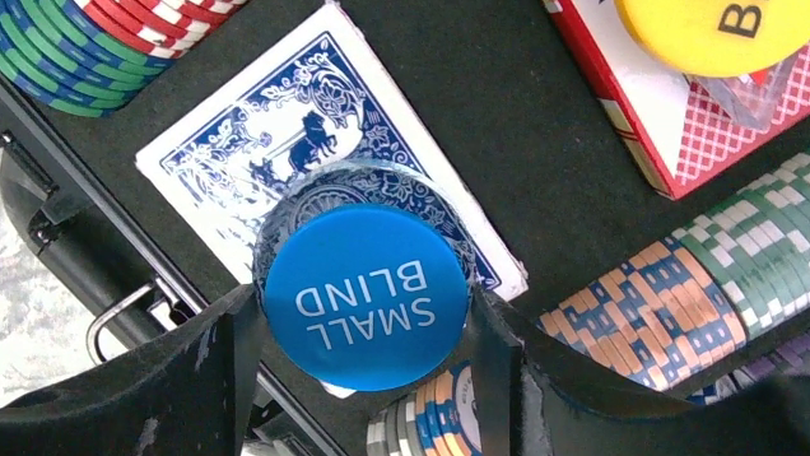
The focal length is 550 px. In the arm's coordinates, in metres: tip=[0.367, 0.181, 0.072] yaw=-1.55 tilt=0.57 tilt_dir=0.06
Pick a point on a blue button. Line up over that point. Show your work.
Blue button: pixel (366, 292)
Spot straight below the gripper: (368, 298)
Gap right in the image ≈ 0.001 m
Gap up in the image ≈ 0.008 m
Image right, in the arm's axes = (cos(yaw), sin(yaw)) = (cos(-1.55), sin(-1.55)) = (0.021, -1.000)
Image up, in the arm's axes = (-sin(yaw), cos(yaw)) = (1.000, 0.021)
Move = gap right × image right + gap up × image up = 0.001 × (0.021, -1.000) + 0.008 × (1.000, 0.021) = (0.008, -0.001) m
New position = tip + move = (0.367, 0.181) + (0.008, -0.001) = (0.375, 0.180) m
Length of the move = √(0.008² + (-0.001)²) = 0.008 m
Lined up already (within 0.02 m)? 0.008 < 0.02, so yes
